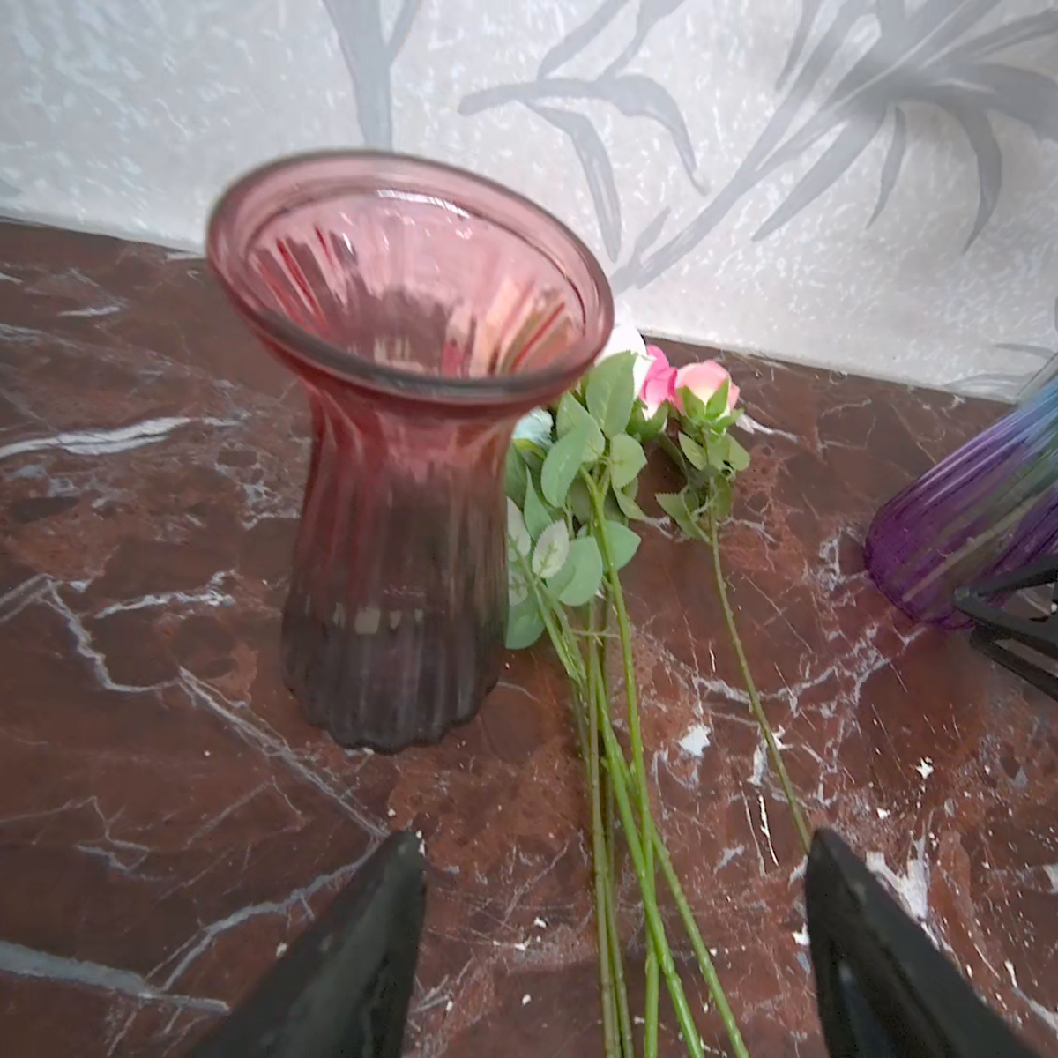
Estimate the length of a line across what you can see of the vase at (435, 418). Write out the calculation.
True size ≈ 20.6 cm
Edges: (388, 155), (486, 694)
Apparent size = √((486 − 388)² + (694 − 155)²) = 548 px
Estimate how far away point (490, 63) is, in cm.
43.3
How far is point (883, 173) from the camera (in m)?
0.545
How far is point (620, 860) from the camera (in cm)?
28.9
